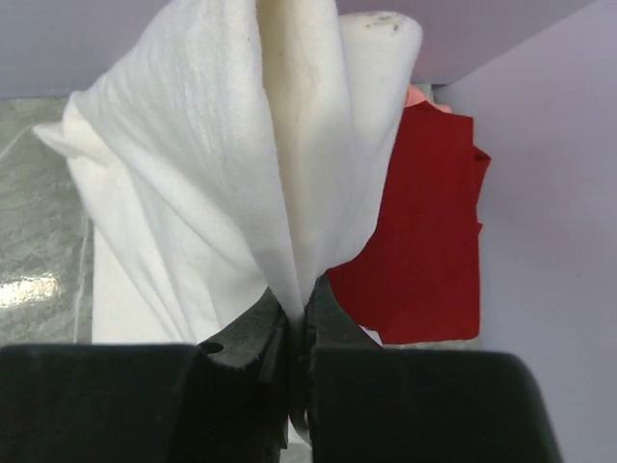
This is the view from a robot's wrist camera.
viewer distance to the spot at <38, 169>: 10.6 inches
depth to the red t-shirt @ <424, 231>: 13.4 inches
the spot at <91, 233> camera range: 11.0 inches
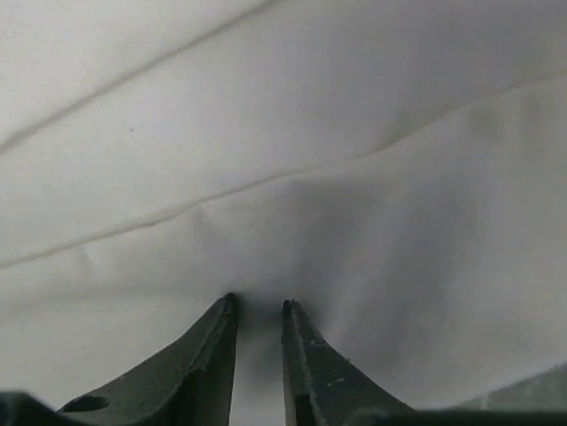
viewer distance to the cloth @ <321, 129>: 5.3 inches
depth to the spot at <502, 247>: 5.8 inches
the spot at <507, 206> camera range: 5.6 inches
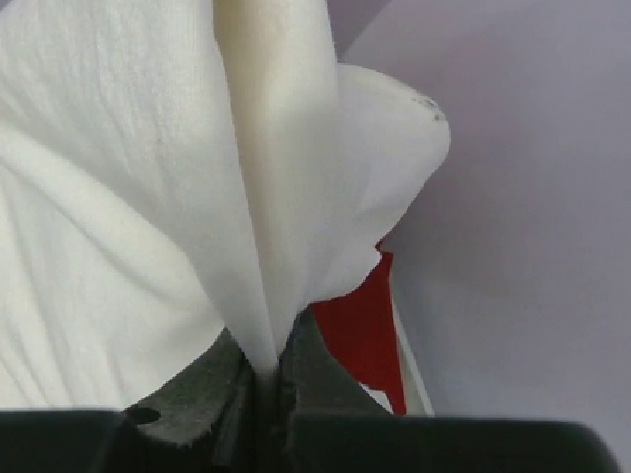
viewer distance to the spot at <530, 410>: 14.7 inches
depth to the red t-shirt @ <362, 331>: 14.4 inches
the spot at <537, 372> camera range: 14.1 inches
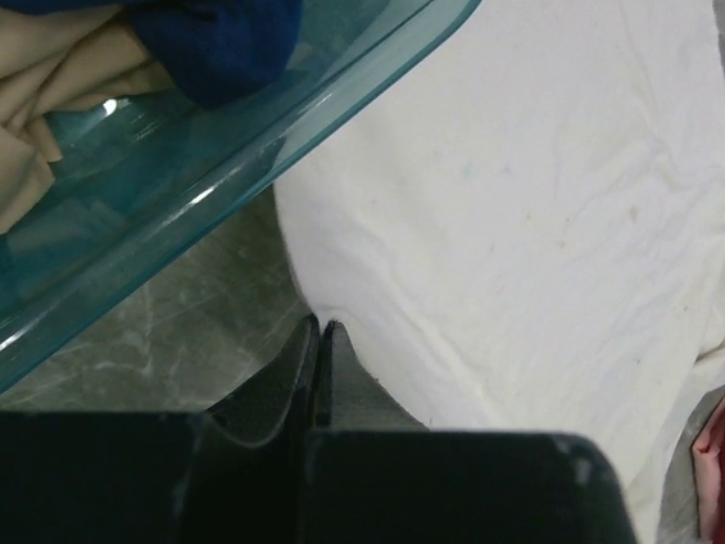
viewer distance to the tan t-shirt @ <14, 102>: 5.5 inches
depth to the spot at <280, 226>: 9.5 inches
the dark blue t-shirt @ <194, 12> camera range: 5.8 inches
